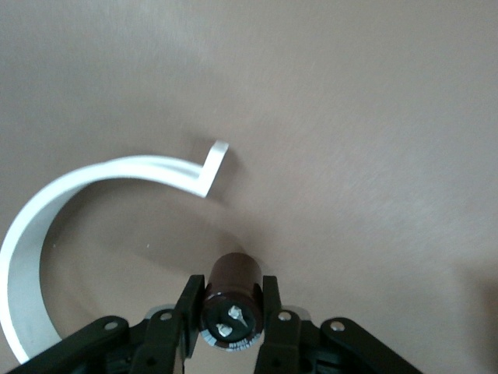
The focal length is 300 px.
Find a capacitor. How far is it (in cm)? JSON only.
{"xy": [233, 295], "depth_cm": 12.5}
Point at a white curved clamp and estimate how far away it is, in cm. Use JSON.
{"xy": [47, 226], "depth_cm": 17.0}
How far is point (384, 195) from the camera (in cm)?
16.9
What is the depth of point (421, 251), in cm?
17.4
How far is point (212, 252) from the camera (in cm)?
17.8
